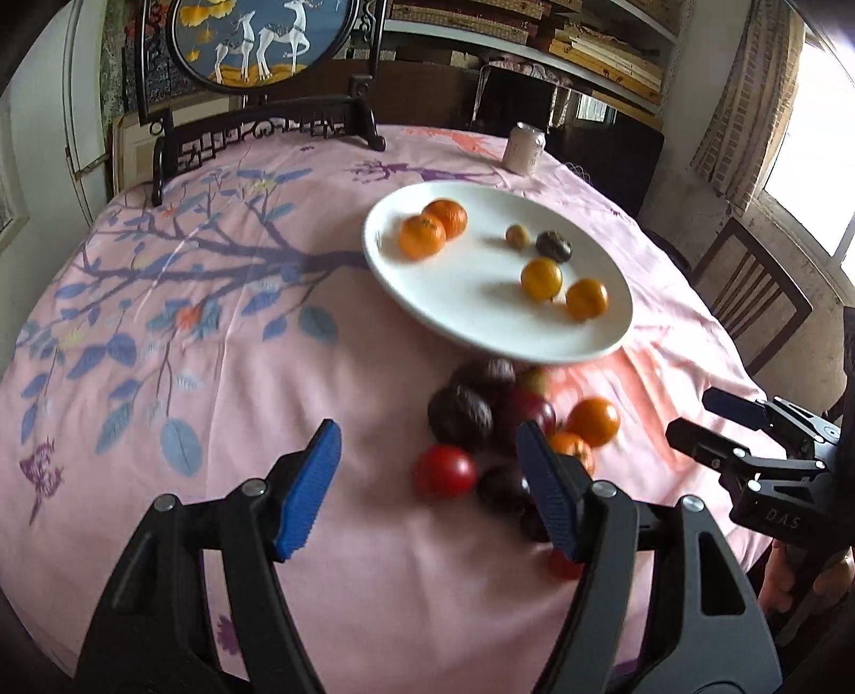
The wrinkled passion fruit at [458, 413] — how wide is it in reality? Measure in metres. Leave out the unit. 0.036
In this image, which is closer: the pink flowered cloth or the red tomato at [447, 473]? red tomato
